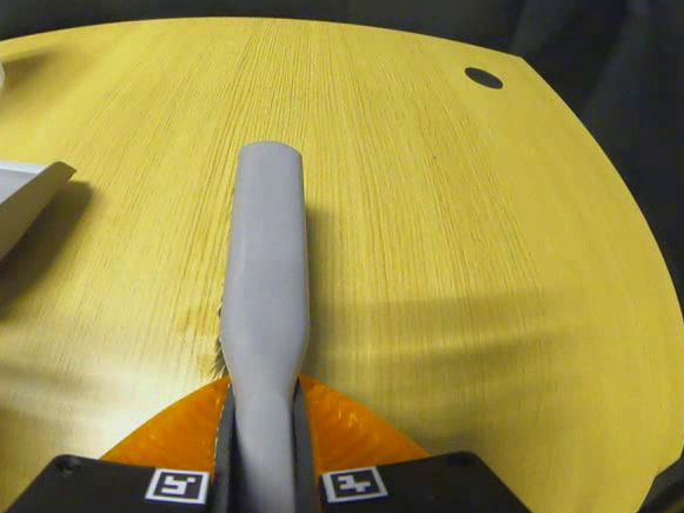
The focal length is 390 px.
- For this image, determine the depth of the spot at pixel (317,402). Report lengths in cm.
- 12.3 cm
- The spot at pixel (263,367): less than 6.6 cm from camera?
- no
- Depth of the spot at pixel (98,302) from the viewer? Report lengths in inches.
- 7.1 in
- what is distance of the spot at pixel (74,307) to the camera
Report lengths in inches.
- 6.9 in
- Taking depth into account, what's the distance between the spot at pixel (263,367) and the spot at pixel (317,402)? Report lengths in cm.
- 2.6 cm
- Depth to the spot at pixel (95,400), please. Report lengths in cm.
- 15.2 cm
